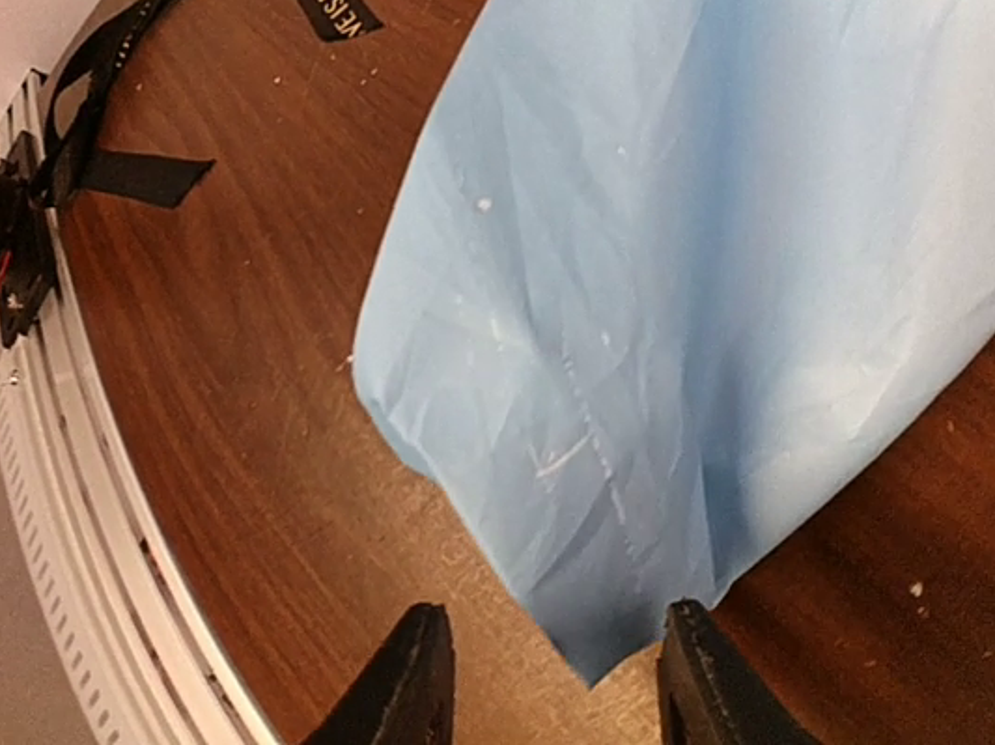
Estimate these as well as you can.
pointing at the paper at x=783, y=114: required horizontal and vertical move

Translate 5.5 cm to the right and 7.0 cm up.

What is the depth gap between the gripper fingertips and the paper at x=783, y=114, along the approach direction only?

Still 8.4 cm.

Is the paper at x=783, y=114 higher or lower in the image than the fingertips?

The paper at x=783, y=114 is higher in the image.

